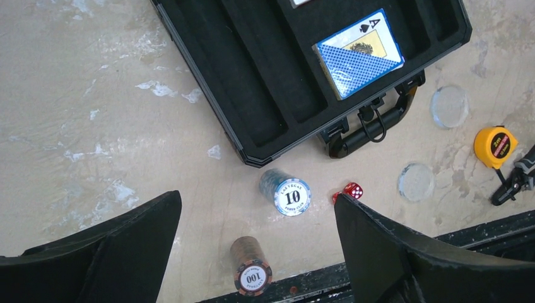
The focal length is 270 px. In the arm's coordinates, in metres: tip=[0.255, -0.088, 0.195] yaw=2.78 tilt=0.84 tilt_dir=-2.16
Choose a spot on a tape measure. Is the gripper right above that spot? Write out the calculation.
Tape measure: pixel (494, 143)
Going straight down, the gripper lands at: (226, 168)
Gap right in the picture ≈ 0.403 m
Gap up in the picture ≈ 0.033 m
Picture right, in the arm's axes = (cos(yaw), sin(yaw)) = (cos(2.78), sin(2.78)) = (-0.935, 0.354)
Picture up, in the arm's axes = (-sin(yaw), cos(yaw)) = (-0.354, -0.935)
Move = gap right * picture right + gap up * picture up = 0.403 * (-0.935, 0.354) + 0.033 * (-0.354, -0.935) = (-0.388, 0.112) m
Goal = tip + move = (0.255, -0.088) + (-0.388, 0.112) = (-0.133, 0.024) m
Length of the move = sqrt((-0.388)^2 + 0.112^2) = 0.404 m
Lined up (within 0.02 m)? 0.404 >= 0.02, so no
